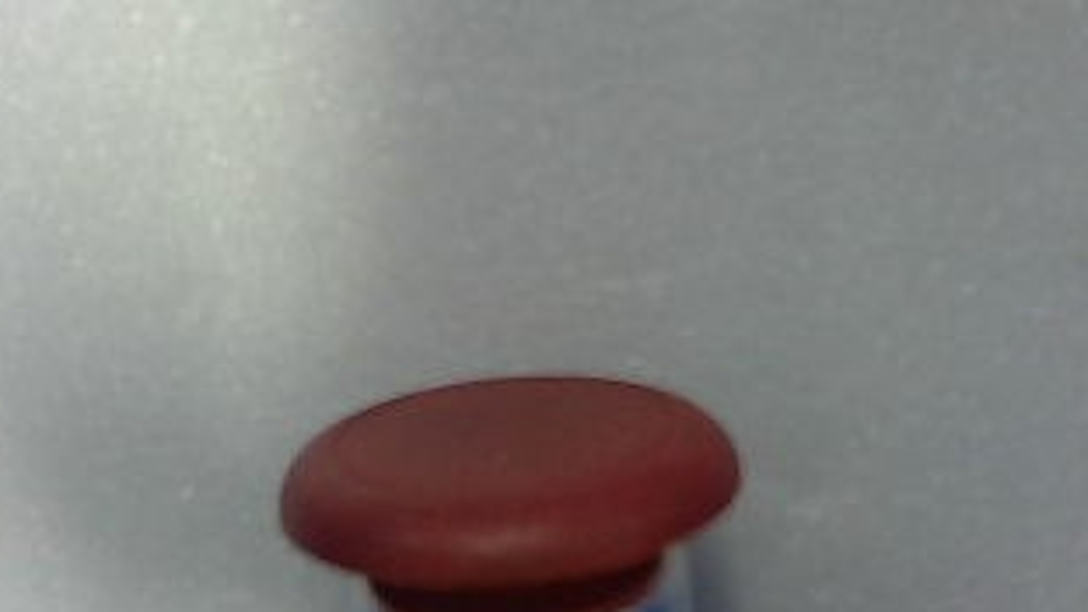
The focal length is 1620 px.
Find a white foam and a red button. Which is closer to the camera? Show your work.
White foam: pixel (991, 103), depth: about 15.9 cm
Red button: pixel (502, 505), depth: about 13.1 cm
Compare the depths: 13.1 < 15.9
Answer: red button
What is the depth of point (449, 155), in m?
0.160
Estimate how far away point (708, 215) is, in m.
0.161
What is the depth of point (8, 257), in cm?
16.1
